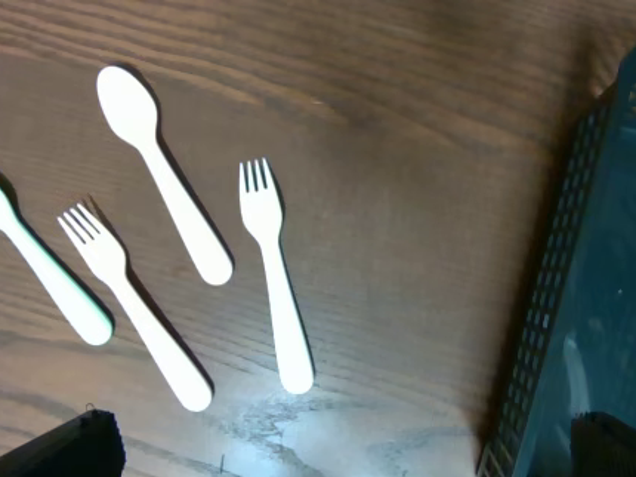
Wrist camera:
How far is the white spoon at (129, 105) in front of your fingers, counting only the direction they point?
A. 16.5 cm B. 6.5 cm C. 10.3 cm D. 26.4 cm
D.
How far do the fingertips need to slide left or right to match up with the white spoon at (129, 105)?
A. left by 14.0 cm B. right by 14.0 cm
A.
For alignment with the white plastic fork at (99, 246), what lateral step should the arm take?
A. left by 16.3 cm B. right by 16.3 cm
A.
How deep is the white plastic fork at (99, 246) relative to the fingertips, in the gripper's pointing direction?
A. 37.6 cm B. 22.9 cm C. 13.9 cm
B.
